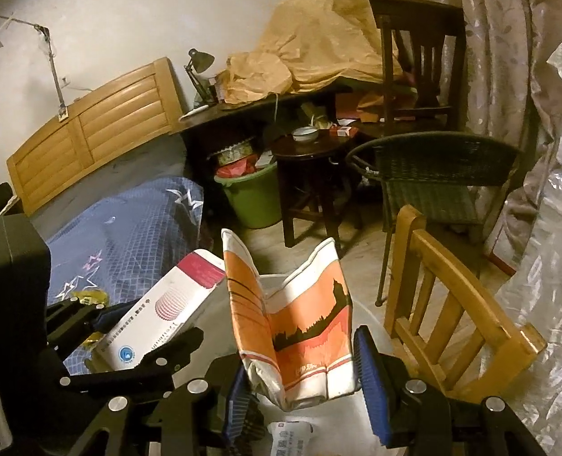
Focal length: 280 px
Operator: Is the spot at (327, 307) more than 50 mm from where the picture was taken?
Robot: yes
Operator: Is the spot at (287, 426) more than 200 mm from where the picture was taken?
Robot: yes
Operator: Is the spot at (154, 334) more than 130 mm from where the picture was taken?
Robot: yes
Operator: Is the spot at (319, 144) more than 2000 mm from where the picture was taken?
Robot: no
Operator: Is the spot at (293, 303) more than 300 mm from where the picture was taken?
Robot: no
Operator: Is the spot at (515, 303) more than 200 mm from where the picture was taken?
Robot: yes
